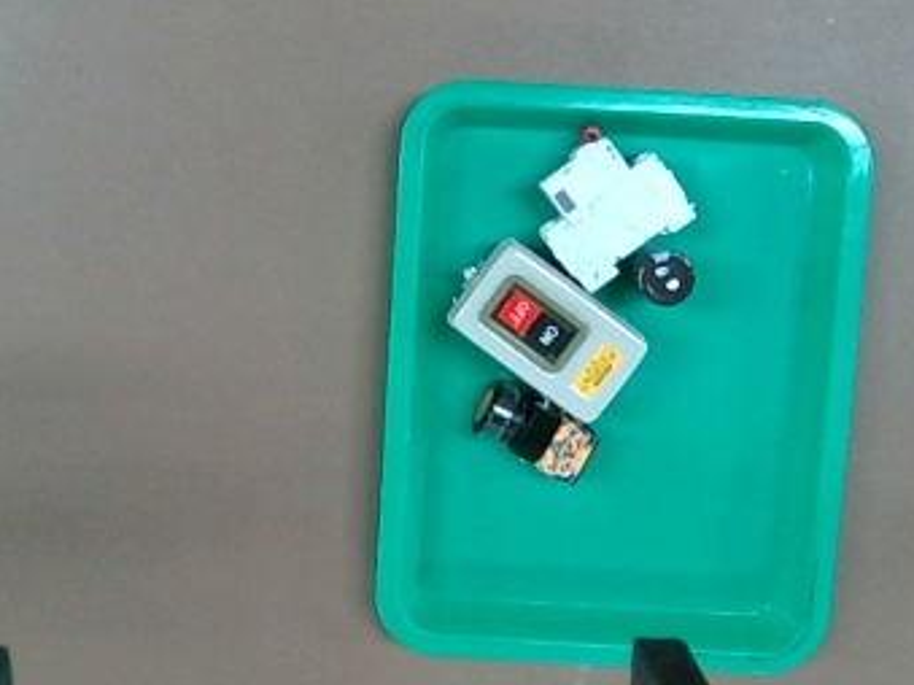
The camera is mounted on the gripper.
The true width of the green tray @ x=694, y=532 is 10 inches.
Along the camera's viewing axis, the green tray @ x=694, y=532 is 25 inches out.
